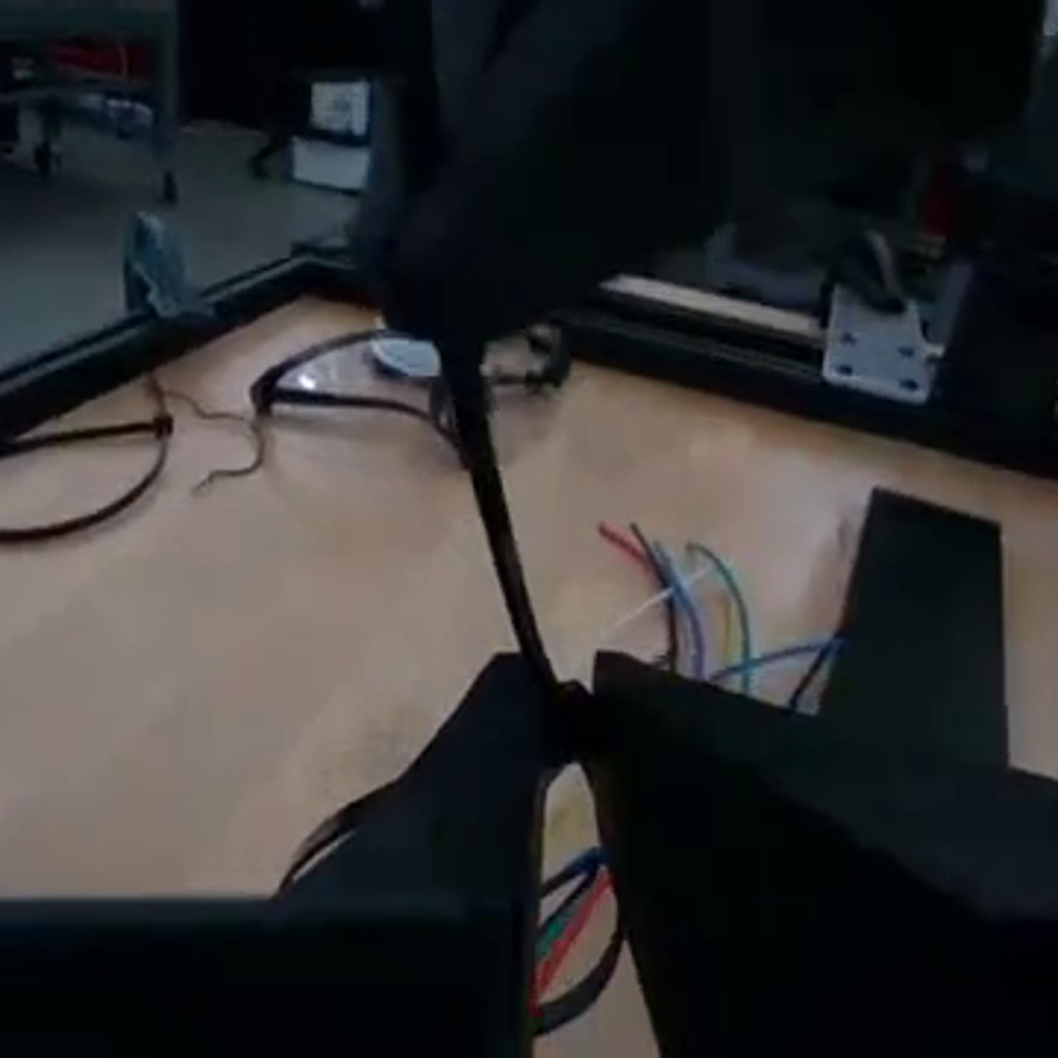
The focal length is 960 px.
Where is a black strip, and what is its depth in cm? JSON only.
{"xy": [921, 671], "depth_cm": 28.6}
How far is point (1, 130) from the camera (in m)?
3.63
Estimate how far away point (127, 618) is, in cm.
27.3
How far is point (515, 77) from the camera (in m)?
0.08
